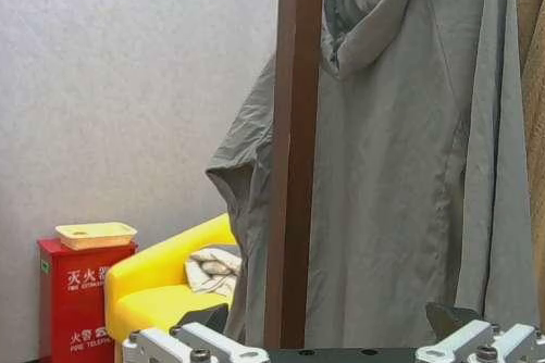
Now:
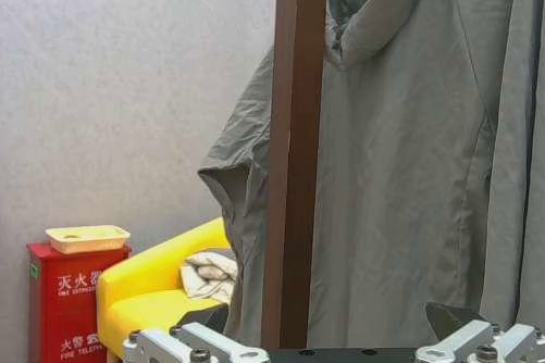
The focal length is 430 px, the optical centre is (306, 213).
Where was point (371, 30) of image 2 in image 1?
[364, 46]
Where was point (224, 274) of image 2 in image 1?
[227, 269]
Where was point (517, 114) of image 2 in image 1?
[484, 119]
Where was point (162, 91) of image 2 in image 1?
[166, 92]
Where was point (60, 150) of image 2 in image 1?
[68, 150]
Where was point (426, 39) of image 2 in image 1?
[411, 54]
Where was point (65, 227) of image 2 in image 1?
[74, 224]
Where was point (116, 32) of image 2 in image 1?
[122, 35]
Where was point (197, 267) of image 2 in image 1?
[201, 263]
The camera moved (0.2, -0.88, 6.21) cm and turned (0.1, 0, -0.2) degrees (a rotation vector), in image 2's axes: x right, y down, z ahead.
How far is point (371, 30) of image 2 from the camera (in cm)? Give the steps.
In image 1: (364, 46)
Lens distortion: small
With the camera's turn undone = (364, 46) rotated by (-0.1, 0, 0.2) degrees = (365, 47)
Disparity in y = 47 - 30 = 17 px
Pixels from centre = 47 - 213 = -166 px
Depth = (focal length * move down - pixels from centre * move ahead) / disparity = (430 * (-0.88) - (-166) * 6.21) / 17 = (-378.4 - (-1030.86)) / 17 = 652.46 / 17 = 38.4 cm
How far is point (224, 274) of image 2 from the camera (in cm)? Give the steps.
In image 1: (227, 269)
Lens distortion: small
With the camera's turn undone = (227, 269) rotated by (-0.1, 0, 0.2) degrees = (227, 269)
Disparity in y = 269 - 274 = -5 px, too small to triangulate
Estimated depth ≈ 183.1 cm
